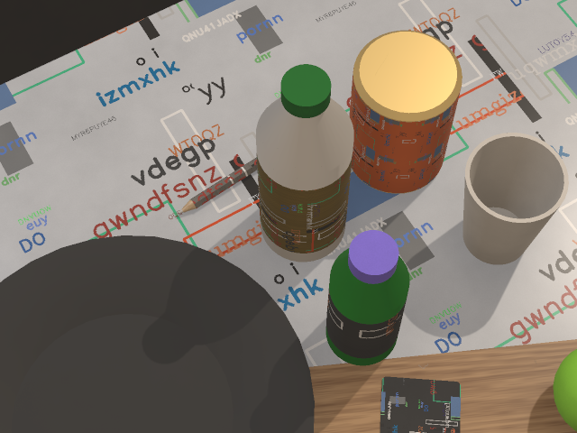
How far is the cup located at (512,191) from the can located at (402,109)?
It comes to 0.121 m.

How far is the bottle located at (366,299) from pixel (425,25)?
It comes to 0.308 m.

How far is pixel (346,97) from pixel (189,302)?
It comes to 0.211 m.

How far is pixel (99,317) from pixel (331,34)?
It comes to 0.297 m.

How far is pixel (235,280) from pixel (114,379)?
It comes to 0.108 m.

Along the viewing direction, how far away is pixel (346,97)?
0.888 m, roughly.

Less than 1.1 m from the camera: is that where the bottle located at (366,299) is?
yes

